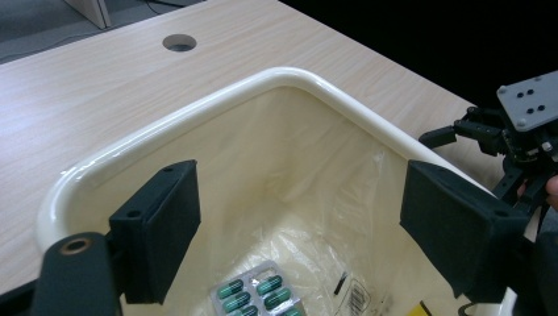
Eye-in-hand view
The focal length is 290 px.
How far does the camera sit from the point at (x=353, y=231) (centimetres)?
23.0 centimetres
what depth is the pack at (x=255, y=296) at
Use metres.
0.224 metres
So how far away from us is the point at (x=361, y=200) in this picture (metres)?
0.208 metres
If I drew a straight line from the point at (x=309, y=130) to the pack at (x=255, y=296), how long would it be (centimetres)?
13.7 centimetres
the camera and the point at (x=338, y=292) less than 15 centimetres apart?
no
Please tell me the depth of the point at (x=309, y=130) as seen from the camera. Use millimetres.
198 millimetres
